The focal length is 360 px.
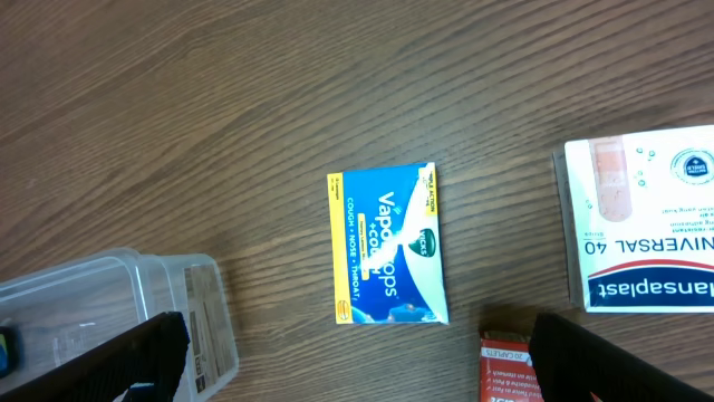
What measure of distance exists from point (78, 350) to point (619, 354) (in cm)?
46.0

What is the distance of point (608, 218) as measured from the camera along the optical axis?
220 mm

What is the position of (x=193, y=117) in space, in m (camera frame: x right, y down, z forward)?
(-0.154, -0.078, 0.347)

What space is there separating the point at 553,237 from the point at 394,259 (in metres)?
0.116

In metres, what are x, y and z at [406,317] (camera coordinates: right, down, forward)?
(0.037, 0.083, 0.255)

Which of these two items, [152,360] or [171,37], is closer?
[152,360]

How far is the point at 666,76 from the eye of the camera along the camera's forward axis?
0.247 meters

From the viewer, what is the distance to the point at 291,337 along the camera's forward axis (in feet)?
1.003

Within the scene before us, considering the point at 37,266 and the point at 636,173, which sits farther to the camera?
the point at 37,266

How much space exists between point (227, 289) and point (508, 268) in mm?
237

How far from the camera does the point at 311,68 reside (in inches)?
12.50

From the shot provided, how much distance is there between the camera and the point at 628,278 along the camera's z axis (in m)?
0.214

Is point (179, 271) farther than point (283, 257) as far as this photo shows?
No

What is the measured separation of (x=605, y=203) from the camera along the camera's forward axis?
0.724ft

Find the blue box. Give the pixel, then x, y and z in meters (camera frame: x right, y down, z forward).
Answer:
(385,247), at (0.023, 0.034, 0.259)

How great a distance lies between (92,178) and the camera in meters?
0.375

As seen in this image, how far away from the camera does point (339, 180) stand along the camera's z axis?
274mm

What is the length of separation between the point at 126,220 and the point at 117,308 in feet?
0.286
